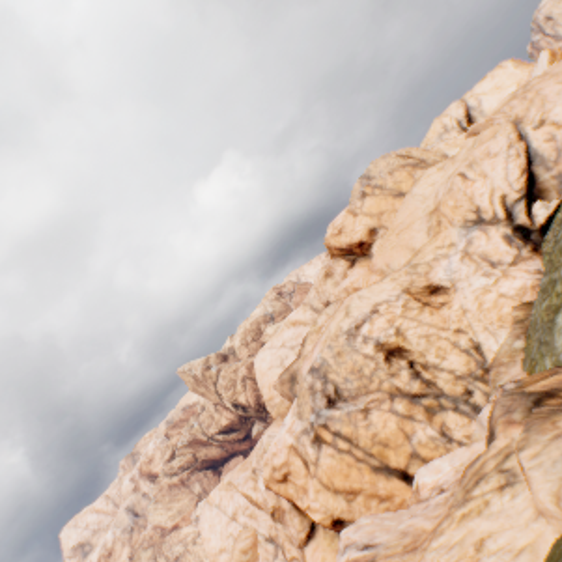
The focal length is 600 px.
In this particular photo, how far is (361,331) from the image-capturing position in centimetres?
4861

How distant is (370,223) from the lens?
6952cm

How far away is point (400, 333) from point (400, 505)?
13075 mm

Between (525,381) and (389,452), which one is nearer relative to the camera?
(525,381)

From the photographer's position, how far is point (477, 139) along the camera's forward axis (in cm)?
5343

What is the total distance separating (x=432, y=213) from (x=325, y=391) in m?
18.1

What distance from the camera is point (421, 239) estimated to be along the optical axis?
5635 centimetres

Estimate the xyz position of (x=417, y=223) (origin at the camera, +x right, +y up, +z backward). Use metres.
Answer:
(12.00, 5.18, -57.14)

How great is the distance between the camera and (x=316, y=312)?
255 ft

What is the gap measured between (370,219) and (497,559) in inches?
1932

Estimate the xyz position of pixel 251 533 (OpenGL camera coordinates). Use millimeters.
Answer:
(-3776, -29652, -69355)

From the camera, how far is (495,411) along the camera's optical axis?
31.0 m

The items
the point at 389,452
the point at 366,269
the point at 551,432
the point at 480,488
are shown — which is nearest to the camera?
the point at 551,432

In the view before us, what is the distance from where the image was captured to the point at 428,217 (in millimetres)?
55235

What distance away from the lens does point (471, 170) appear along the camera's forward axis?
5084 centimetres

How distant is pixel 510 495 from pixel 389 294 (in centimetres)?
2484

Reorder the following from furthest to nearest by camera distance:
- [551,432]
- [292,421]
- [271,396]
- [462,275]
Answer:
1. [271,396]
2. [292,421]
3. [462,275]
4. [551,432]

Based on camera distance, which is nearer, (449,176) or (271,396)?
(449,176)

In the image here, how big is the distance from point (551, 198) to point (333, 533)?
32604 mm

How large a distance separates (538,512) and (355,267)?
153 feet

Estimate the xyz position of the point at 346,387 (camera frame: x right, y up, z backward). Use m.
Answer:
(4.95, -8.61, -48.92)

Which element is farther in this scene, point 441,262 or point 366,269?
point 366,269

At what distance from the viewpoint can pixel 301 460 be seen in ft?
168
